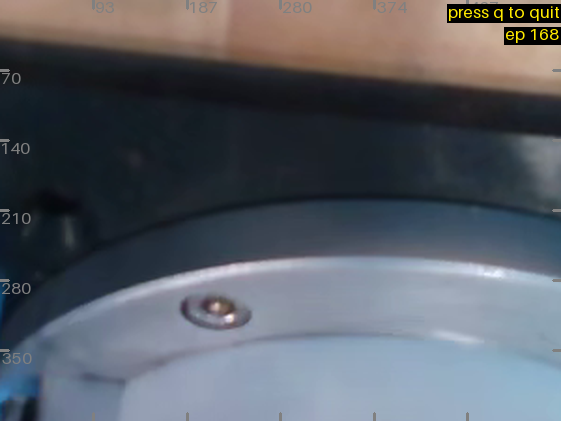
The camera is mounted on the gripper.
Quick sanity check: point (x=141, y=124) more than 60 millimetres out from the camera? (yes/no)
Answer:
Yes
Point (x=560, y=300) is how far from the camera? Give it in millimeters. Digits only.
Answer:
134
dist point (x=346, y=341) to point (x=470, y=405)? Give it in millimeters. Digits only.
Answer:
16
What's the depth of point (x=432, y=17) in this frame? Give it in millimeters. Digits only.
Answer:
124
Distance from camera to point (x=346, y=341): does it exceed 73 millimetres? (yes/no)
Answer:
Yes
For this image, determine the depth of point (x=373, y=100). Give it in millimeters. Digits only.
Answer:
132
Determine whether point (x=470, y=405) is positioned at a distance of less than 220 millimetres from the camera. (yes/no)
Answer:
Yes
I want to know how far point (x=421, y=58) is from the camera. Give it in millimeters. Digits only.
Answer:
129
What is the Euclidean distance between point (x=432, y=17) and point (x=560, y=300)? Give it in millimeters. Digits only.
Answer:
36
